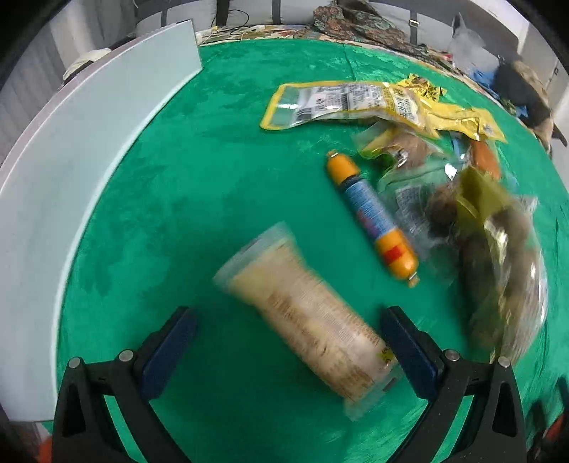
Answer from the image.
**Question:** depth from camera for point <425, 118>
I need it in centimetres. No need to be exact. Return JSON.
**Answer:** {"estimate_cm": 14}

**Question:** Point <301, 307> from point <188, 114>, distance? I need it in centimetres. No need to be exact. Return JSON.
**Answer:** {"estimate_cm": 22}

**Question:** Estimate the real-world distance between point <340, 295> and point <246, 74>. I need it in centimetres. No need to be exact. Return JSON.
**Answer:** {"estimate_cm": 28}

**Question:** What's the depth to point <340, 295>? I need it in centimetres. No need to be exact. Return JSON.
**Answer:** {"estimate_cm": 11}

